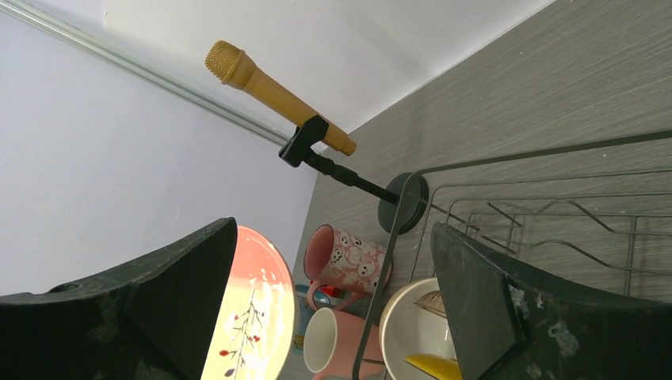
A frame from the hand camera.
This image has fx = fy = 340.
Measured at the fingertips, my distance to the rack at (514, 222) is 0.314 m.
The cream bowl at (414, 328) lies at roughly 0.346 m from the camera.
The forward distance from the fingertips along the gripper's pointing direction to the large pink-and-cream plate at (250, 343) is 0.023 m.
Measured sideways from the fingers, the position of the cream bowl is 0.080 m to the right.
